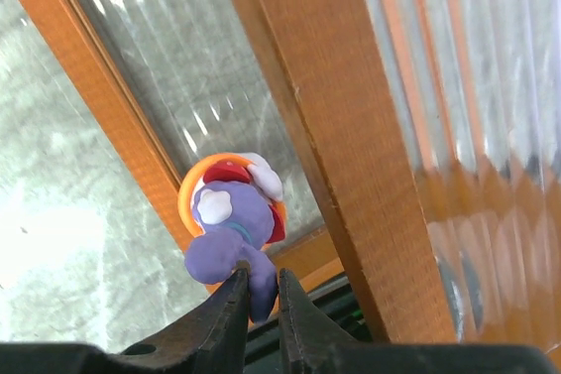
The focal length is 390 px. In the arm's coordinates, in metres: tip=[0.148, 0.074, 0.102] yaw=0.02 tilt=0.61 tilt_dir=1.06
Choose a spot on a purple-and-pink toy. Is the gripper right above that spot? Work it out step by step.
Purple-and-pink toy: at (231, 206)
Spot straight below the gripper: (263, 280)
Error right in the image ≈ -0.007 m
Error up in the image ≈ 0.026 m
Image right, in the arm's axes = (cos(yaw), sin(yaw)) = (cos(0.02), sin(0.02)) = (1.000, 0.020)
Image up, in the arm's axes = (-sin(yaw), cos(yaw)) = (-0.020, 1.000)
Move = error right * image right + error up * image up = -0.007 * (1.000, 0.020) + 0.026 * (-0.020, 1.000) = (-0.008, 0.026) m
Goal = tip + move = (0.148, 0.074) + (-0.008, 0.026) = (0.140, 0.100) m
Length of the move = sqrt((-0.008)^2 + 0.026^2) = 0.027 m
Lined up (within 0.02 m)? 0.027 >= 0.02, so no
